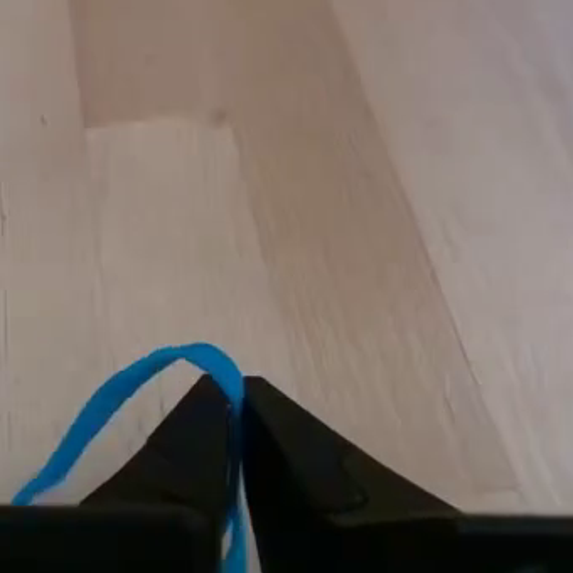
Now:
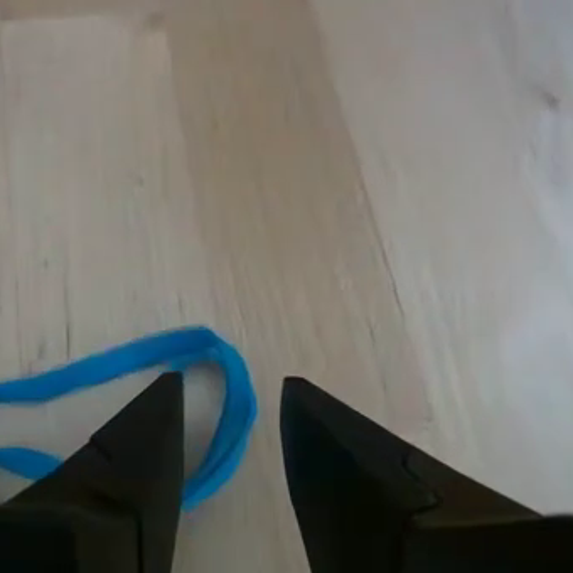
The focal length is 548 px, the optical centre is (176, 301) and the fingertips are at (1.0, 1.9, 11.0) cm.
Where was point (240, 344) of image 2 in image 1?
[320, 410]
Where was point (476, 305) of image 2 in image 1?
[551, 370]
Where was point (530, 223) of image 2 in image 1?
out of view
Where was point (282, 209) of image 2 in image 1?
[352, 282]
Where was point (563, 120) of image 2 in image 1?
out of view
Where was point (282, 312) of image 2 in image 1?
[359, 380]
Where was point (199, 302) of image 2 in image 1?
[281, 371]
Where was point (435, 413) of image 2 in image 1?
[520, 481]
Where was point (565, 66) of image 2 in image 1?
out of view
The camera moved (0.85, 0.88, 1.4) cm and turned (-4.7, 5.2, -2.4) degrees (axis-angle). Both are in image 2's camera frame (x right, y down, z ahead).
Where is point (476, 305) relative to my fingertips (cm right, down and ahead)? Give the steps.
Match in image 1: (551, 370)
Lens distortion: small
Without the rotation = (551, 370) rotated by (4.7, -5.2, 2.4) degrees = (478, 336)
Parallax in y = 336 - 305 = 31 px
Pixels from centre = 336 - 301 = 35 px
Depth = (focal length * move down - pixels from centre * move ahead) / parallax = (548 * 0.88 - 35 * 1.4) / 31 = (482.24 - 49) / 31 = 433.24 / 31 = 14.0 cm
Right of the camera = (x - centre x) * depth / focal length = (476 - 176) * 14.0 / 548 = 7.7 cm
Down from the camera = (y - centre y) * depth / focal length = (305 - 301) * 14.0 / 548 = 0.1 cm
Offset = (right, down, depth) - fingertips = (7.7, 0.1, 14.0) - (1.0, 1.9, 11.0) = (6.7, -1.8, 3.0) cm
Between the fingers? no
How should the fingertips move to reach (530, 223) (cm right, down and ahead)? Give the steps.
Match in image 1: out of view, so can't triangulate
Depth by eye: about 15.6 cm
Right of the camera = (x - centre x) * depth / focal length = (530 - 176) * 15.6 / 548 = 10.1 cm
Down from the camera = (y - centre y) * depth / focal length = (223 - 301) * 15.6 / 548 = -2.2 cm
Offset = (right, down, depth) - fingertips = (10.1, -2.2, 15.6) - (1.0, 1.9, 11.0) = (9.1, -4.1, 4.6) cm
Between the fingers? no
